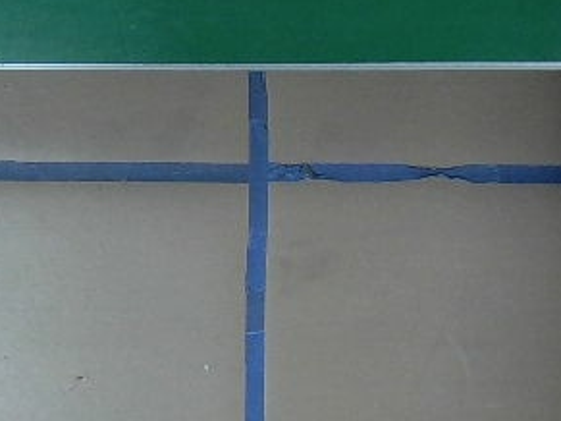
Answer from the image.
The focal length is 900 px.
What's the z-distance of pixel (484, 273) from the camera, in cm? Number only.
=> 47.8
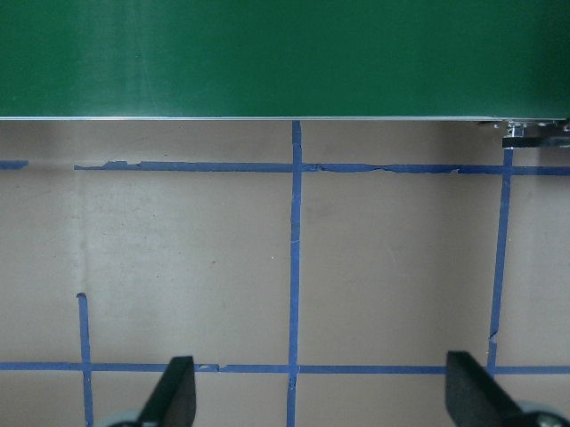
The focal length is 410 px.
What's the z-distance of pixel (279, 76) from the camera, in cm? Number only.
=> 38.2
